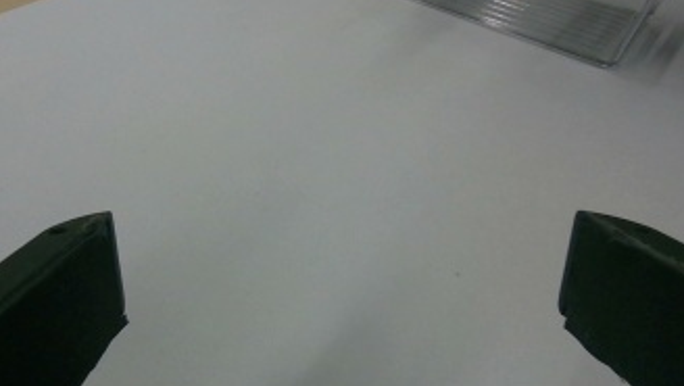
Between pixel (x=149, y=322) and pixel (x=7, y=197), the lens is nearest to pixel (x=149, y=322).
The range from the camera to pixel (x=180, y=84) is 0.266 m.
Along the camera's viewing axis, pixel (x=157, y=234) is 0.193 m out.
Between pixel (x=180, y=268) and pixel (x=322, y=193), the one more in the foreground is pixel (x=180, y=268).
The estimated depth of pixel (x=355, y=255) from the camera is 0.198 m.
